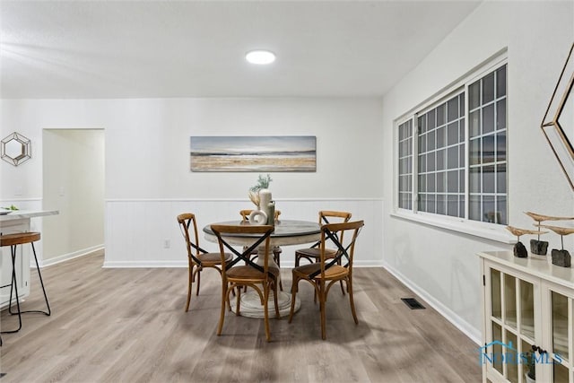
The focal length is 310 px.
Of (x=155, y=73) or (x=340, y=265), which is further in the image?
(x=155, y=73)

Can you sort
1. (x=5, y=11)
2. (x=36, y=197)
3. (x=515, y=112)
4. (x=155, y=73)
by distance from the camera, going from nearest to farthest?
1. (x=515, y=112)
2. (x=5, y=11)
3. (x=155, y=73)
4. (x=36, y=197)

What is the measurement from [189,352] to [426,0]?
2.99 meters

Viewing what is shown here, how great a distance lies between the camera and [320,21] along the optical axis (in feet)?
8.11

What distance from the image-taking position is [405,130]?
3.94 metres

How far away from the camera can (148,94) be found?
4.38m

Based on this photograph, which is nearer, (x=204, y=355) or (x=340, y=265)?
(x=204, y=355)

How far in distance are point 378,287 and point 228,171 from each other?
2.59 m

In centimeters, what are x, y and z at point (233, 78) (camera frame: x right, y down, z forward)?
(-65, -138, 375)

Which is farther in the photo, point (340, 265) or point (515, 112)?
point (340, 265)

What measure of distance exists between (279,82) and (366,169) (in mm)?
1784

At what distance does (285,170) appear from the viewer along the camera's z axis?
14.9ft

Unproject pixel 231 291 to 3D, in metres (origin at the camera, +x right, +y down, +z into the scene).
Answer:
(-0.60, 1.10, 3.36)

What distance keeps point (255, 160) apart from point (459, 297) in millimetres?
3068

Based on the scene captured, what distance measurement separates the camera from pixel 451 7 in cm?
227

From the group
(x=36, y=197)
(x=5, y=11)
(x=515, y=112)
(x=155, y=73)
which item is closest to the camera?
(x=515, y=112)

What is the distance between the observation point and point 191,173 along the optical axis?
15.0ft

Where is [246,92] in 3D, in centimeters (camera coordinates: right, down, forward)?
(-57, -139, 432)

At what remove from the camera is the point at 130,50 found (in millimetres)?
2990

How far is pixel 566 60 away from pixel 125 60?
3.59 meters

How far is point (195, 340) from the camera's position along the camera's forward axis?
7.54 ft

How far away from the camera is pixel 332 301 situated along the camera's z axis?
310 cm

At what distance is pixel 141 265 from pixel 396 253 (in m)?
3.63
